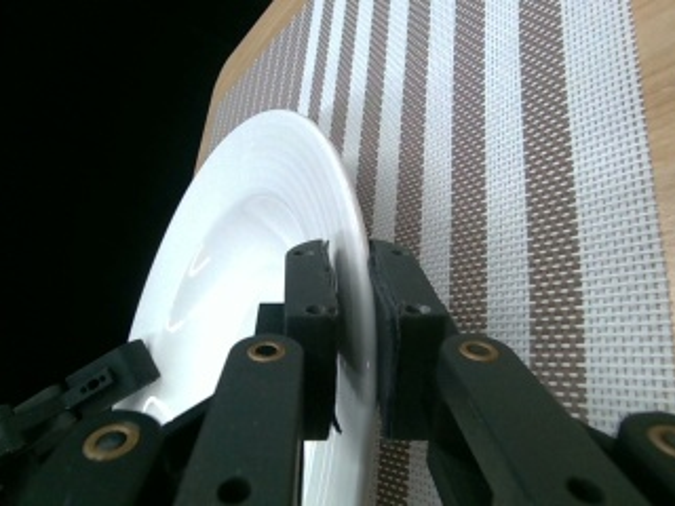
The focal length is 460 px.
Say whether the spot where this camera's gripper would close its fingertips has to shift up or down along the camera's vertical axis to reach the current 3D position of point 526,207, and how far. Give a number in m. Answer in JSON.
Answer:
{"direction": "up", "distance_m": 0.017}

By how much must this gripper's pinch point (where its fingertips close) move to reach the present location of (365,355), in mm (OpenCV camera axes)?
(3, 13, -26)

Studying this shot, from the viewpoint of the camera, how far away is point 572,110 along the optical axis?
109mm

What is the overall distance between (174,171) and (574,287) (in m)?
1.07

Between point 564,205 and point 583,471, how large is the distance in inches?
2.69

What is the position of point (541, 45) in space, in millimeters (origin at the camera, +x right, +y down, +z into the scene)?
(52, -54, 122)

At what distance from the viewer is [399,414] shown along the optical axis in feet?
0.27

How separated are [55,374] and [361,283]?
3.441 feet

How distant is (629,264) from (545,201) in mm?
24

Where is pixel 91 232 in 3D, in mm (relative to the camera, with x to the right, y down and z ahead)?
(-530, -43, 953)

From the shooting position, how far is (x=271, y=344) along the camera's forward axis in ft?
0.24

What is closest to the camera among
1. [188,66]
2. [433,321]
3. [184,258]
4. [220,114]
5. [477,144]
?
[433,321]

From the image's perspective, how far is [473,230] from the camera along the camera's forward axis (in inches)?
4.83

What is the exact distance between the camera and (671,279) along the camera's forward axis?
8.4 centimetres

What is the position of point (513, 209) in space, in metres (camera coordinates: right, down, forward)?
(0.043, -0.011, 0.115)

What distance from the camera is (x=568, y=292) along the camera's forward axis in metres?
0.10

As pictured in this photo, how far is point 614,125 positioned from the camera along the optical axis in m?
0.10

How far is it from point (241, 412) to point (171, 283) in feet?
0.63

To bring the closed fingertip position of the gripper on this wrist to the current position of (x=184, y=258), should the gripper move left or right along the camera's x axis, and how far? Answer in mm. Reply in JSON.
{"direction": "left", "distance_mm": 80}

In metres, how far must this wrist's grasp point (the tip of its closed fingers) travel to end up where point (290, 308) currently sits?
0.04

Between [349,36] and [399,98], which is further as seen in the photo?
[349,36]

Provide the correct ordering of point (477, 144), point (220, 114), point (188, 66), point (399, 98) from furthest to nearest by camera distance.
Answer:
1. point (188, 66)
2. point (220, 114)
3. point (399, 98)
4. point (477, 144)

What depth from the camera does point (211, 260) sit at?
222mm

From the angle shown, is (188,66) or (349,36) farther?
(188,66)

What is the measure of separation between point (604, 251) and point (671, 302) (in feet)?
0.05

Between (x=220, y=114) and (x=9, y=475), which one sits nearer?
(x=9, y=475)

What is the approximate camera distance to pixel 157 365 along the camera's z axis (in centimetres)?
23.0
